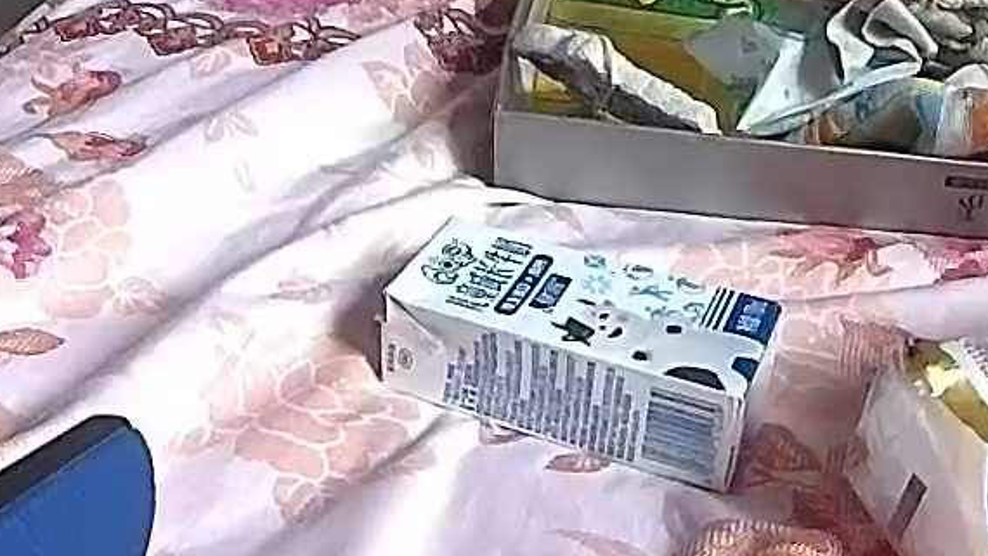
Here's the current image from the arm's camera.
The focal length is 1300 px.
Judging from the image, the small carton at pixel 579,347 is about 0.111m long.
As the crow flies, the small carton at pixel 579,347 to the pink quilt at pixel 156,215 is 0.167m.
